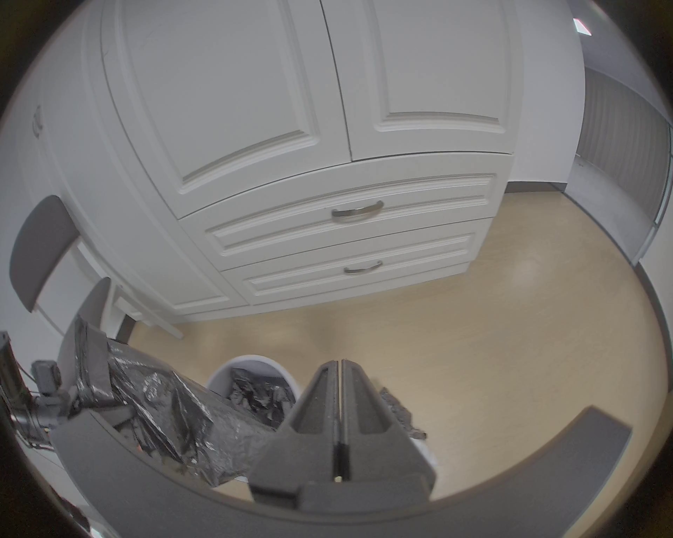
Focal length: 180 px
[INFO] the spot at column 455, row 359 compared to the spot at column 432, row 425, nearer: The spot at column 432, row 425.
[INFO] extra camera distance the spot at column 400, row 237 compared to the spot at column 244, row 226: 3 in.
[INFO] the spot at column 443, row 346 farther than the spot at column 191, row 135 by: 10 in.
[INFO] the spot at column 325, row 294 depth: 24 in.
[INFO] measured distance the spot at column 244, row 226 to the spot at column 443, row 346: 24 in.
